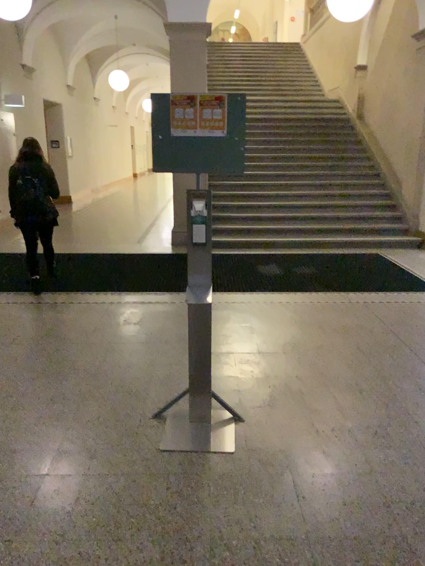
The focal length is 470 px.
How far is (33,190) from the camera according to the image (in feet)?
15.5

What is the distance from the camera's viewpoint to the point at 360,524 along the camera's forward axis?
6.56ft

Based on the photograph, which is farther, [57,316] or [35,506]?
[57,316]

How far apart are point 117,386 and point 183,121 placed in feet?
5.78

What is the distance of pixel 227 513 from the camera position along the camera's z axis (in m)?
2.05

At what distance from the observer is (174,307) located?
185 inches

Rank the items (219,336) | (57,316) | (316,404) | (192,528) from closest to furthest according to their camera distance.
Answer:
(192,528) → (316,404) → (219,336) → (57,316)

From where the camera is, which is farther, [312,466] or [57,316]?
[57,316]

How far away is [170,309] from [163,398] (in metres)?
1.69

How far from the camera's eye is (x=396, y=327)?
4.20 m

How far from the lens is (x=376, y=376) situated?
330 cm

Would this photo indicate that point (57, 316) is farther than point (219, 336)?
Yes

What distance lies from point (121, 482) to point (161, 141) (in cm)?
174

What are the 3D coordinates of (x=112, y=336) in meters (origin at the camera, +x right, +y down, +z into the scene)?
(-0.84, 0.50, 3.98)

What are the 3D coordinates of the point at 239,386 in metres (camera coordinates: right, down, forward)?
(0.18, 0.74, 3.15)

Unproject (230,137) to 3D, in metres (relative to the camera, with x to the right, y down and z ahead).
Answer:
(0.10, -0.74, 2.47)

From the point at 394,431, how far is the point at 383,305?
2.37 meters

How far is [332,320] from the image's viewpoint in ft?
14.3

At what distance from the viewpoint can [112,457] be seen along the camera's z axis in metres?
2.41

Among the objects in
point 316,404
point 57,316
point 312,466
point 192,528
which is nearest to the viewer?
point 192,528

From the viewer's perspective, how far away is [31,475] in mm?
2273

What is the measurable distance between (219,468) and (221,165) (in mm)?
1554

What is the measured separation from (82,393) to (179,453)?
918 millimetres
